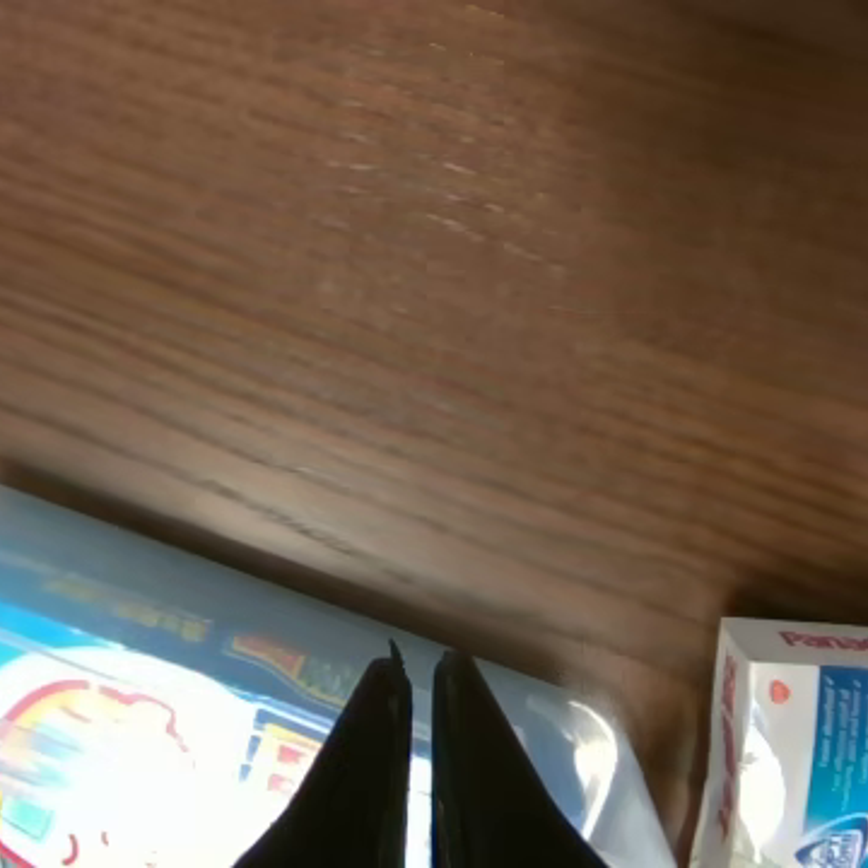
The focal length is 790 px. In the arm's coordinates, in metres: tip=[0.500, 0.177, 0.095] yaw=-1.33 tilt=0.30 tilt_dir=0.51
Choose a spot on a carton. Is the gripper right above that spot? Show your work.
Carton: at (847, 702)
Where the gripper would land: (454, 510)
Offset right in the picture ≈ 0.086 m
Offset up in the picture ≈ -0.034 m
Picture right, in the arm's axes = (cos(yaw), sin(yaw)) = (cos(-1.33), sin(-1.33)) = (0.238, -0.971)
Picture up, in the arm's axes = (-sin(yaw), cos(yaw)) = (0.971, 0.238)
Move = offset right × picture right + offset up × picture up = 0.086 × (0.238, -0.971) + (-0.034) × (0.971, 0.238) = (-0.013, -0.092) m
Target = tip + move = (0.500, 0.177) + (-0.013, -0.092) = (0.487, 0.085) m
Length of the move = √((-0.013)² + (-0.092)²) = 0.093 m
Lined up (within 0.02 m)? 0.093 ≥ 0.02, so no
